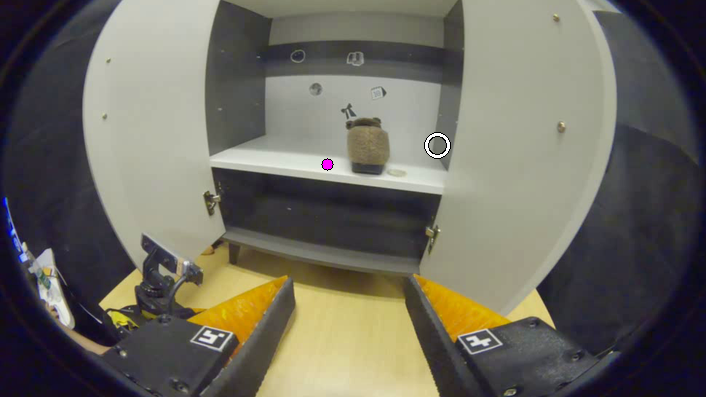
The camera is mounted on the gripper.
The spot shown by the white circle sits 542 mm from the camera.
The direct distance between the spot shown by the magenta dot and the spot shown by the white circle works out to 291 mm.
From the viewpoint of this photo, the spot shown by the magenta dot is 423 mm away.
